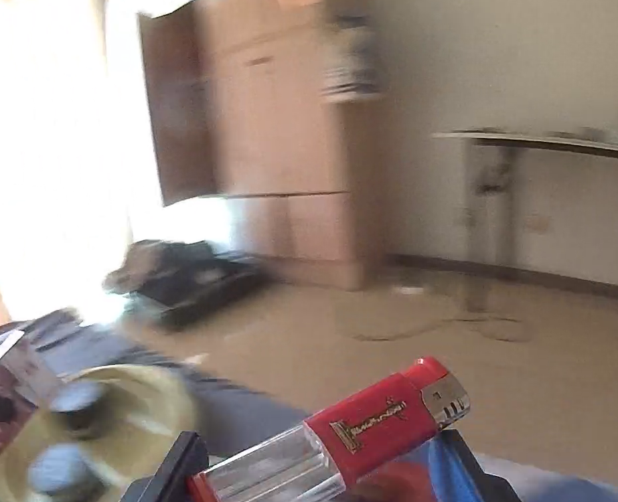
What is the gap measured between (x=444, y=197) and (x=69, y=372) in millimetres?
1653

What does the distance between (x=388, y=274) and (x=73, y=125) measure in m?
1.673

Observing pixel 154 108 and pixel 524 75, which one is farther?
pixel 154 108

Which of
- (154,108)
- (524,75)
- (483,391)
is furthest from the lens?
(154,108)

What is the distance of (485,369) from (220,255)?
4.519 feet

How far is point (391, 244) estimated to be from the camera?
79.52 inches

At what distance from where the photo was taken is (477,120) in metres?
1.597

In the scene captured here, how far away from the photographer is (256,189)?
6.297ft

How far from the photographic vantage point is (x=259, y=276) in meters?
2.055

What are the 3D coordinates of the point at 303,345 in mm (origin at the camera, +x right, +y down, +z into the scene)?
(-19, 323, 1401)

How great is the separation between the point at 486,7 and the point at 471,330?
4.339 ft

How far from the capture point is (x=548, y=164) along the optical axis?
59.34 inches

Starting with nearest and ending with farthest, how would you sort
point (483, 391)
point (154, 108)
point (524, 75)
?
1. point (483, 391)
2. point (524, 75)
3. point (154, 108)

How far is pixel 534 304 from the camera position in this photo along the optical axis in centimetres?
146.3

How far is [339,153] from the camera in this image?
5.446ft

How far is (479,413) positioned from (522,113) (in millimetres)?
1212

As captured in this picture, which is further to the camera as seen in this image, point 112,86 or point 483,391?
point 112,86

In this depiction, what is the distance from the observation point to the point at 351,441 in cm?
10.2

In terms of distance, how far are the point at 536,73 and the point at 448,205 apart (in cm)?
73.5

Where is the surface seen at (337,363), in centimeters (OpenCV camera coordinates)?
(9.1, 35.2, 126.9)

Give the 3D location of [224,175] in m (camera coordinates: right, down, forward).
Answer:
(-0.414, -0.383, 2.001)

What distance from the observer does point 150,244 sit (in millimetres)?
1871
